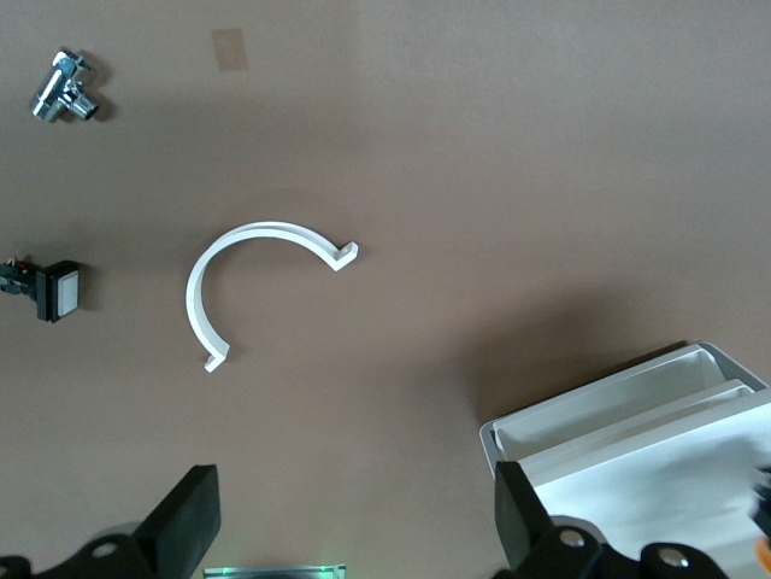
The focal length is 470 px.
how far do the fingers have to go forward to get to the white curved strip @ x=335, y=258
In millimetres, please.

Still 273 millimetres.

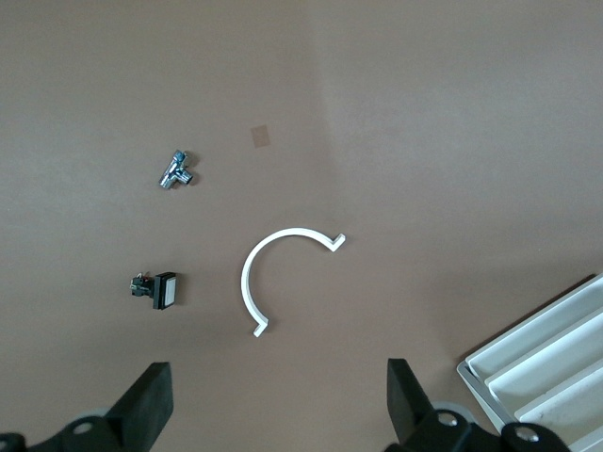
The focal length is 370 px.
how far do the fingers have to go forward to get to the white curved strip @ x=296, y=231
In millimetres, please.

Still 380 millimetres.

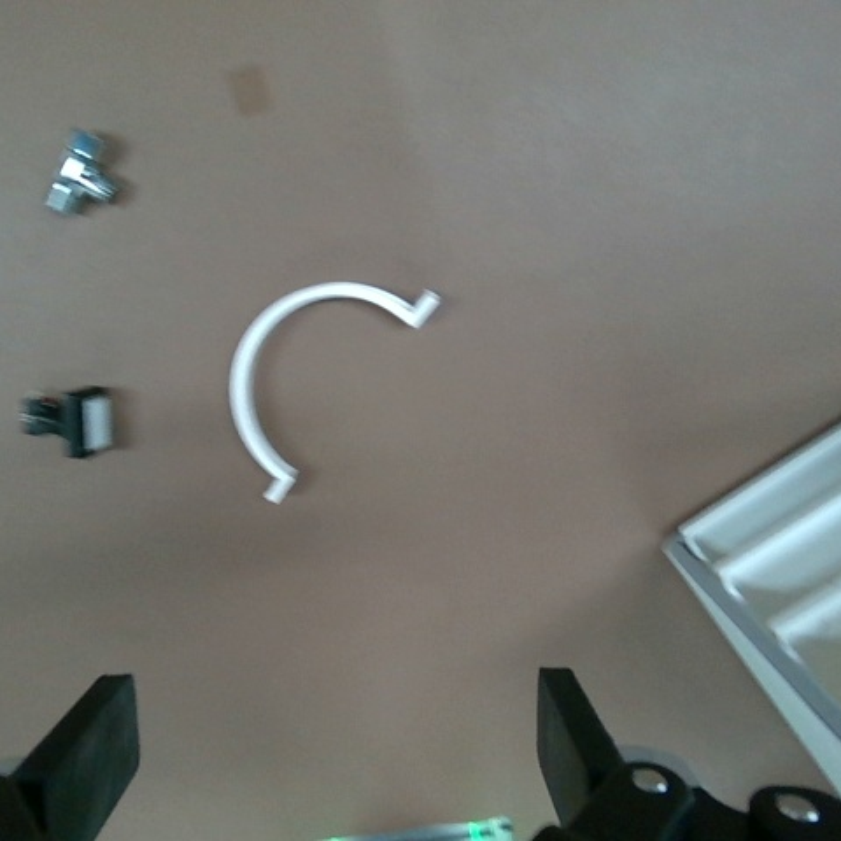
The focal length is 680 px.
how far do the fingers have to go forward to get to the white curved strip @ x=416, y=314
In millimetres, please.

Still 331 millimetres.

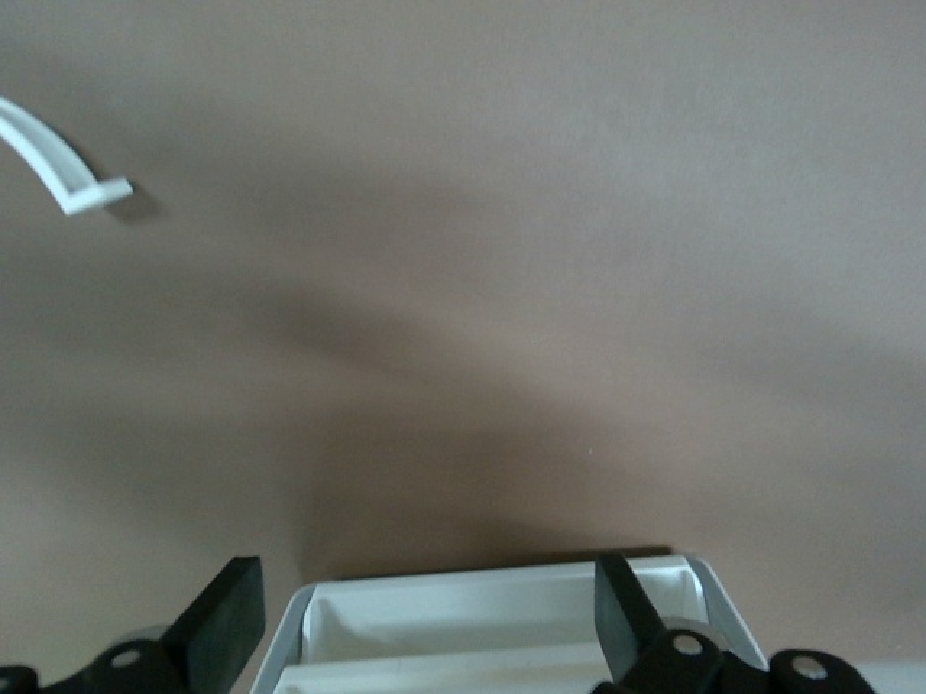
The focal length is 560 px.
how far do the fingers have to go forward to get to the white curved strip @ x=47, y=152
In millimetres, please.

Still 130 millimetres.

